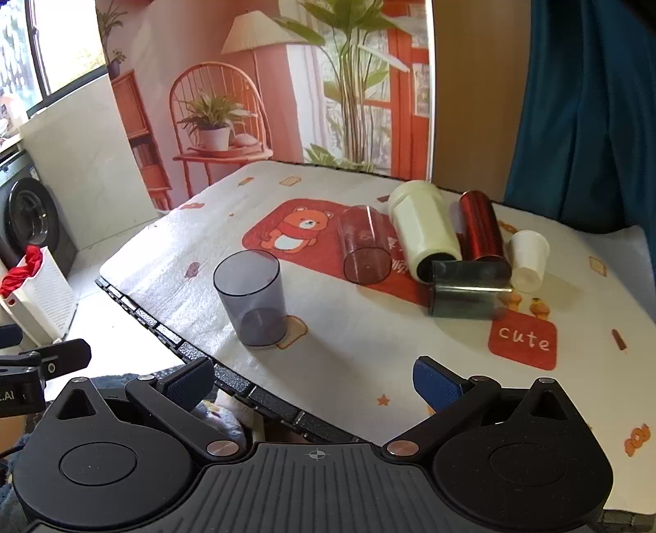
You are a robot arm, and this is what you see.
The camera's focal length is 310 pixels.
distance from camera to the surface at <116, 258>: 0.509m.
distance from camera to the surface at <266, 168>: 0.721m.
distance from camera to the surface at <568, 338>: 0.281m.
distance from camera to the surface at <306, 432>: 0.263m.
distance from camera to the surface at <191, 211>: 0.599m.
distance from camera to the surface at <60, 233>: 1.354m.
